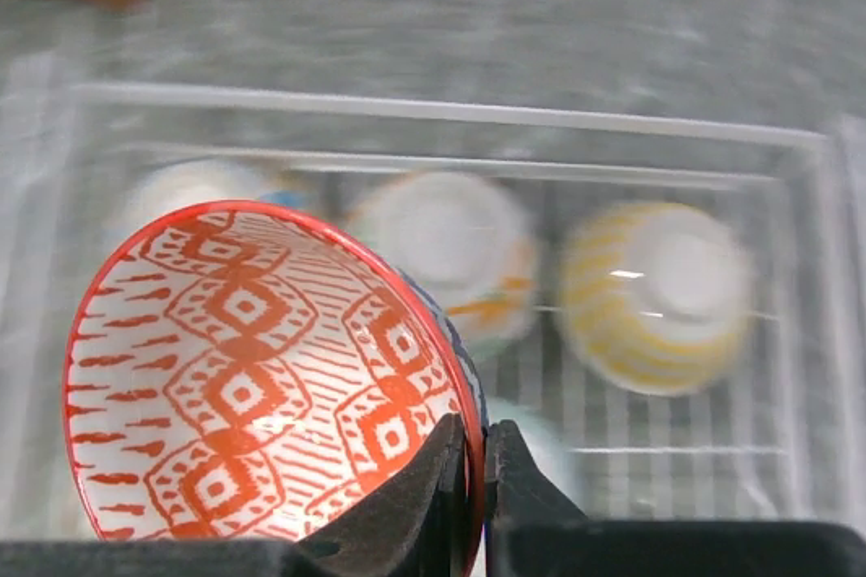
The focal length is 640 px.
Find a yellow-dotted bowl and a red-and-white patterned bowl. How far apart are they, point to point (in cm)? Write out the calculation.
Yellow-dotted bowl: pixel (653, 277), depth ≈ 33.8 cm
Red-and-white patterned bowl: pixel (257, 374), depth ≈ 18.4 cm
Difference in the image plane ≈ 15.7 cm
Depth difference = 33.8 - 18.4 = 15.4 cm
Distance = √(difference in the image plane² + depth difference²) = √(15.7² + 15.4²) = 22.0 cm
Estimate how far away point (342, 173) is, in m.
0.427
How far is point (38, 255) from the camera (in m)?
0.390
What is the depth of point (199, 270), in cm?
16.3
